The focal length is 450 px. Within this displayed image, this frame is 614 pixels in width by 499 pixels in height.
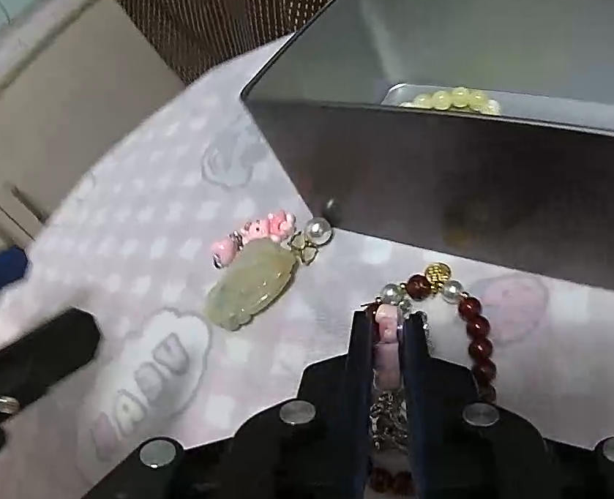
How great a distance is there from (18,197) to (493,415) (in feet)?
2.65

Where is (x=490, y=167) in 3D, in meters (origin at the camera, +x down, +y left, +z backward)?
(-0.021, -0.047, -0.109)

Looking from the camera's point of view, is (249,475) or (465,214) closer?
(249,475)

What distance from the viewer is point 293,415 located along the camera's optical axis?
82mm

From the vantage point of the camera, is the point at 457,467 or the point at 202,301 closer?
the point at 457,467

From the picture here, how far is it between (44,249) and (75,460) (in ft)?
0.56

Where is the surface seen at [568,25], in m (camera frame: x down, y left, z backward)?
(-0.089, -0.101, -0.140)

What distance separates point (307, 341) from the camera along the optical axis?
16.4 centimetres

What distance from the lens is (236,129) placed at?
26.6 centimetres

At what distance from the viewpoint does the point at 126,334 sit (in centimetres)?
20.7

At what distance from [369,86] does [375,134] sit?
9.4cm

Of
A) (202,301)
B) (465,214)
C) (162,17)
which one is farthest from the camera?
(162,17)

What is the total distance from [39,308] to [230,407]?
17.3 centimetres

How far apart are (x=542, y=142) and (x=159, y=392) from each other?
0.17 meters

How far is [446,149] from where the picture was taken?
11.3 cm

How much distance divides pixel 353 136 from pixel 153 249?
0.15m

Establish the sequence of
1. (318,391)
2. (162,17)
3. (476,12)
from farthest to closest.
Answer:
(162,17), (476,12), (318,391)

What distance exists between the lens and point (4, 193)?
2.100ft

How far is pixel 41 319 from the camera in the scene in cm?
24.7

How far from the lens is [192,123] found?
295 millimetres

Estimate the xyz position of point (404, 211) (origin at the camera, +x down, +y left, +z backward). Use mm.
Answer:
(-13, -33, -150)

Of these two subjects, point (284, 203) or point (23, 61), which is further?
point (23, 61)

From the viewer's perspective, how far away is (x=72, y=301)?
24.1 cm
